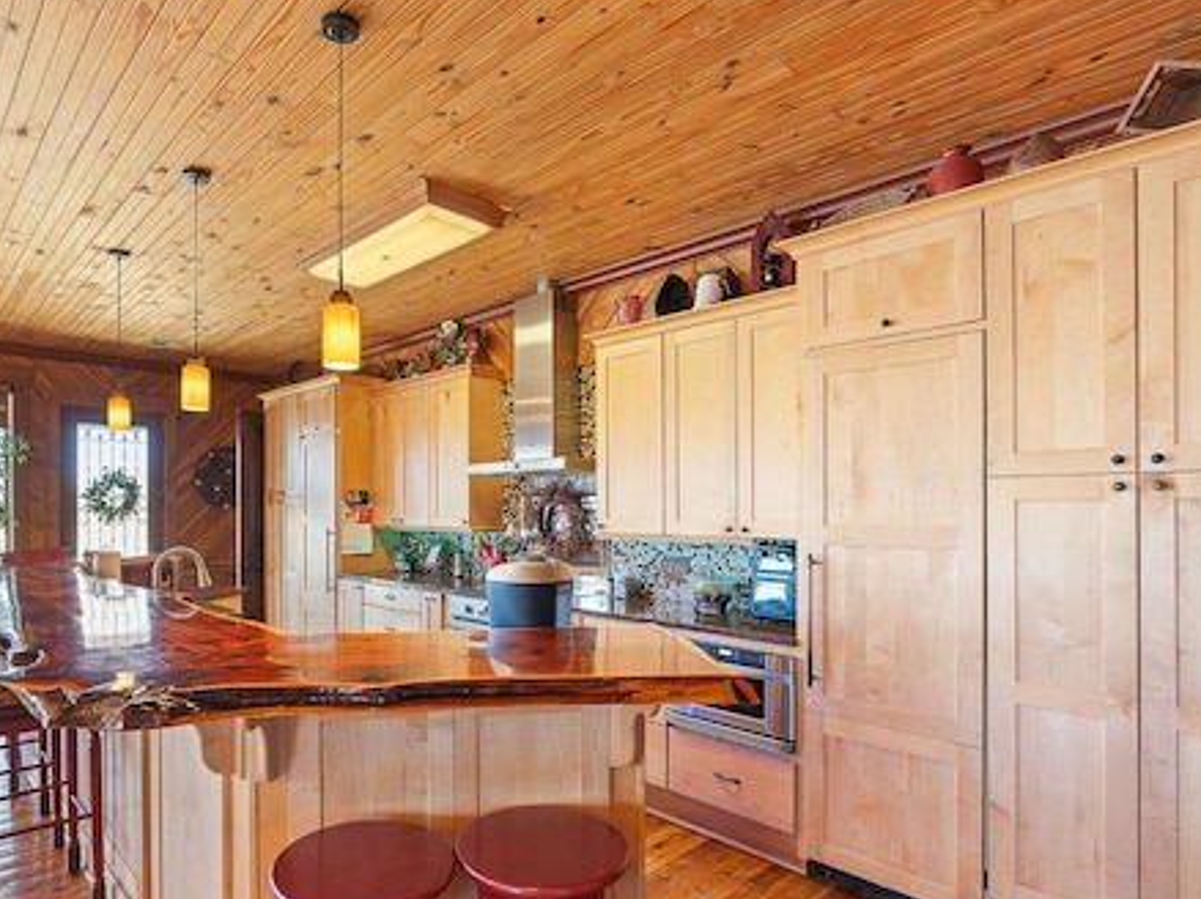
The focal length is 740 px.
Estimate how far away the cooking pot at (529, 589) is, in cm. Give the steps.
Edge pixels: (486, 593), (572, 593)
Actual span ≈ 22.4 cm
Span in the image = 572 - 486 = 86 px
Depth = focal length × actual span / span in the image = 740 × 22.4 / 86 = 192.7 cm
